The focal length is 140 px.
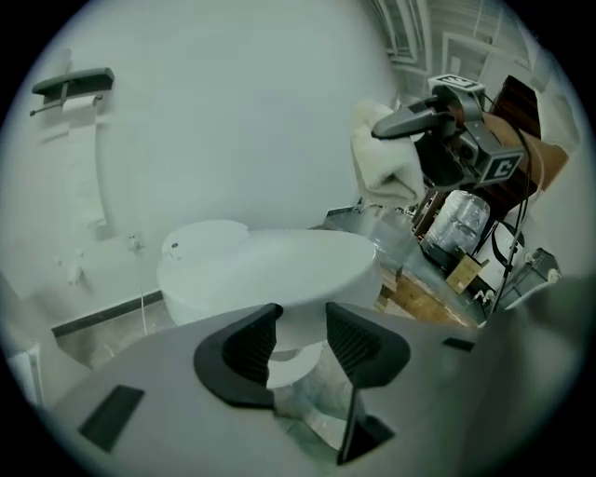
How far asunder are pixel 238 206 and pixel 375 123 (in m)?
0.731

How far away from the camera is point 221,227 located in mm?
532

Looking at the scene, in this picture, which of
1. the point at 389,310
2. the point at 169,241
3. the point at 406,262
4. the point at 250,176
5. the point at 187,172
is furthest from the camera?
the point at 406,262

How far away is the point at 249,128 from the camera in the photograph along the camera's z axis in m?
0.529

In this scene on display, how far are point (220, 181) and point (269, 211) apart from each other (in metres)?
0.388

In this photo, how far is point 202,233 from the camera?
0.467 meters

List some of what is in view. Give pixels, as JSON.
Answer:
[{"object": "lid", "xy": [271, 265]}]

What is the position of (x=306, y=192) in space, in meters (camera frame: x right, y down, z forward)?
(0.067, -0.369, 1.095)

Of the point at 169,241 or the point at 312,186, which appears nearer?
the point at 169,241

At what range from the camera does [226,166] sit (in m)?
0.561

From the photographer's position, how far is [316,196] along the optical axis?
4.006 feet

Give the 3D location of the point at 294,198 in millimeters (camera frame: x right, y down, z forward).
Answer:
(-28, -297, 1033)

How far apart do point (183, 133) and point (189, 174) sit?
20.1 cm

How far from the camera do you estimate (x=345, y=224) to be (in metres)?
1.643

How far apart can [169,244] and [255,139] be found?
58.9cm

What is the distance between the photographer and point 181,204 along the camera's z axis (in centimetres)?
49.7

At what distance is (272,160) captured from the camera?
72.4 centimetres

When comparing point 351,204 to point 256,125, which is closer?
point 256,125
